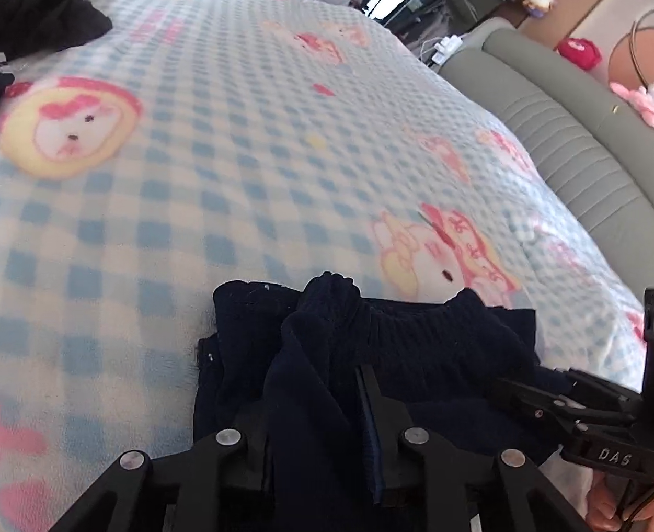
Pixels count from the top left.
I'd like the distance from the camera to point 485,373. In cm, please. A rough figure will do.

Around 16 cm.

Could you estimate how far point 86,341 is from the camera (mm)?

Around 83 mm.

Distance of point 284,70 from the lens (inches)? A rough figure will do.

Around 15 in.

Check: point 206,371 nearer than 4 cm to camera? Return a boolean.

False

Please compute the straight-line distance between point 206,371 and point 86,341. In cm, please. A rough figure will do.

Around 4 cm.

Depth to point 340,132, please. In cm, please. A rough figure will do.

Around 31 cm.

